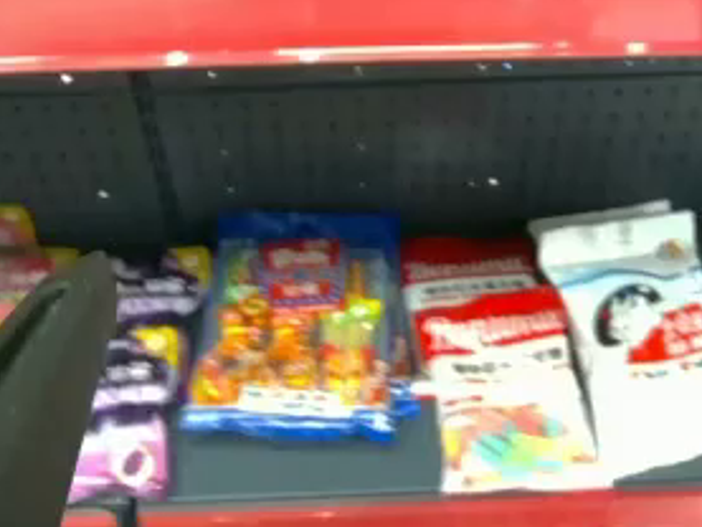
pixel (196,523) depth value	59 centimetres
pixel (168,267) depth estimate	74 centimetres
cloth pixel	no cloth in this image
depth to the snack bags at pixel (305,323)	67 centimetres
